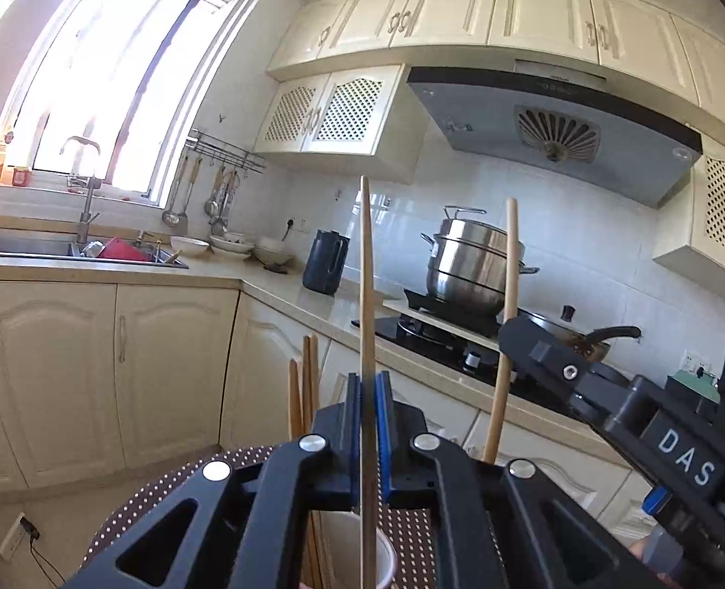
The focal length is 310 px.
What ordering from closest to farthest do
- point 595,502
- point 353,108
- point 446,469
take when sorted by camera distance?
point 446,469, point 595,502, point 353,108

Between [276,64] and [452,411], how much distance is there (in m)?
1.604

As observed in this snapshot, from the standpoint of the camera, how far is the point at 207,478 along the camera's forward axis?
0.059 m

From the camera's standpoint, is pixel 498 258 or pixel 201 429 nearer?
pixel 498 258

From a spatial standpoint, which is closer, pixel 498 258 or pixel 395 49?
pixel 498 258

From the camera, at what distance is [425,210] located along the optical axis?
4.043ft

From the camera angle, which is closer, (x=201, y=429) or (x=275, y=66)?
(x=201, y=429)

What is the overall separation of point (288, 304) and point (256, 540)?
0.800 metres

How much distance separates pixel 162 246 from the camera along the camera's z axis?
101.0 centimetres

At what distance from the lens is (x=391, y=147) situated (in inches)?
41.53

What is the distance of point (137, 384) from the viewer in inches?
27.10

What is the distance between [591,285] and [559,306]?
152mm

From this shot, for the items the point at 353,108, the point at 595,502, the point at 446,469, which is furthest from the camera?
the point at 353,108

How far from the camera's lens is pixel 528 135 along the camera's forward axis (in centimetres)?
80.3

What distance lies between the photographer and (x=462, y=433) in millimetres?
572

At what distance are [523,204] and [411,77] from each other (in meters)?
0.617

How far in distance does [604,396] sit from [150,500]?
0.352m

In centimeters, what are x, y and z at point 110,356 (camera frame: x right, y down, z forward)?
(-66.5, 15.7, 60.1)

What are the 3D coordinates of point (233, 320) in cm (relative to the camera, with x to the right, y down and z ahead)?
(-42.2, 8.4, 94.8)

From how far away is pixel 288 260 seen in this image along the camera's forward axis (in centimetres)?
149.8

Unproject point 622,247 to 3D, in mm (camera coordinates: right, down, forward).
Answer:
(942, -180, 815)

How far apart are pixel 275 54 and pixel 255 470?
5.715 ft

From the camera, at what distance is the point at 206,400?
925mm
